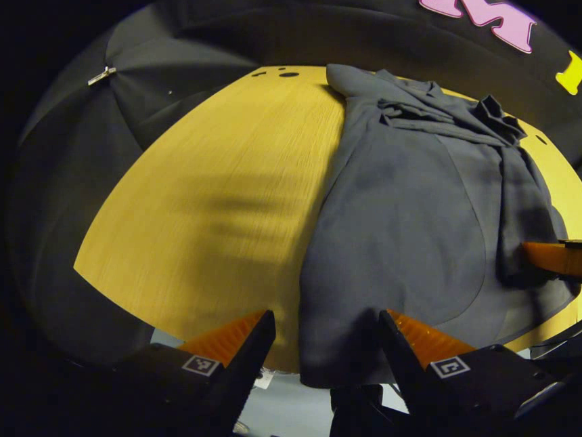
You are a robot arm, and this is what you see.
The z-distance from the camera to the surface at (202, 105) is 41cm.
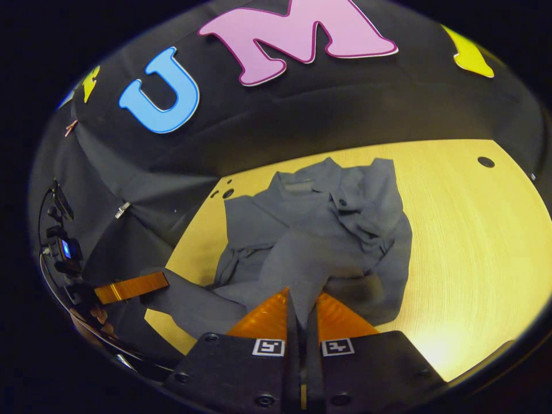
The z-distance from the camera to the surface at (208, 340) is 6cm.
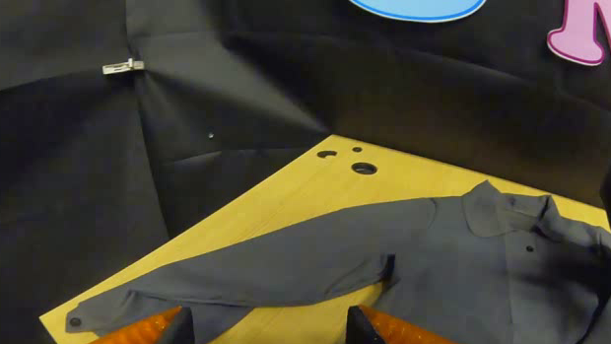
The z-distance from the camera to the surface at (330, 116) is 75cm.
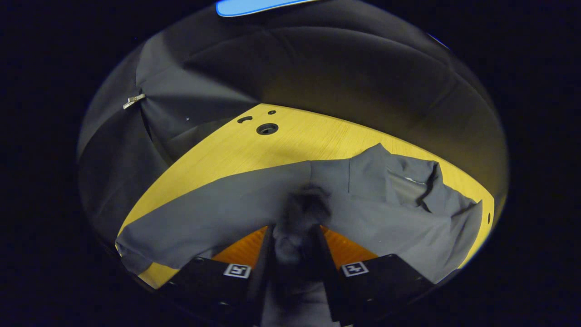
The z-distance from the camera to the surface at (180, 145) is 49cm.
